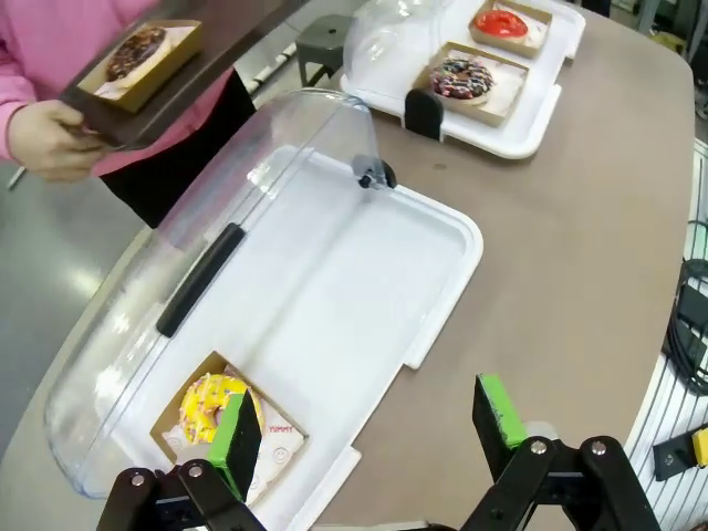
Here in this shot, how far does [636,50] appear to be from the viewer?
1.829 ft

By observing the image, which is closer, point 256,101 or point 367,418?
point 367,418

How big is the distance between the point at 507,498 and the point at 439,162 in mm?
479

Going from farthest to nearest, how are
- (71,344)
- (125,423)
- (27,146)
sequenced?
(71,344), (125,423), (27,146)

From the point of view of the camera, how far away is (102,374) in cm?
24.8

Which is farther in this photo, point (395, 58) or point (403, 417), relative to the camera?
point (395, 58)

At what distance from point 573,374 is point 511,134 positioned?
0.321 m

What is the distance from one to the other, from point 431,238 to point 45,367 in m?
1.968

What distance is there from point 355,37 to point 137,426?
0.569 meters

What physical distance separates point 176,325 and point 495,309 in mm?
324

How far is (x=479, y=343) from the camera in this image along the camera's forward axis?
16.14 inches

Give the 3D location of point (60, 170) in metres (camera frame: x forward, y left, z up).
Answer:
(0.374, 0.346, 0.118)

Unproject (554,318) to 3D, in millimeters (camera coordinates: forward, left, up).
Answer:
(407, -225, -53)

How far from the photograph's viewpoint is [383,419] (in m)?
0.394

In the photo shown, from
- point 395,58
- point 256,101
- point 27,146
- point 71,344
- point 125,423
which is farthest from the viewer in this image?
point 256,101

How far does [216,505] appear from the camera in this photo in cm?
7.4

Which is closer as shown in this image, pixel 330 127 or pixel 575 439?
pixel 330 127

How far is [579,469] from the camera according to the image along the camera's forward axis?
0.088 metres

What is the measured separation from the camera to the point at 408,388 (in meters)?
0.403

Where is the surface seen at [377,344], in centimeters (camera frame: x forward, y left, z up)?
(42.0, -2.6, -7.9)

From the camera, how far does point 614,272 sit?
413mm

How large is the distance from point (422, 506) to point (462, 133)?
44.3cm

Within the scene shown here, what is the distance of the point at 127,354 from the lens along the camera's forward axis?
0.816ft
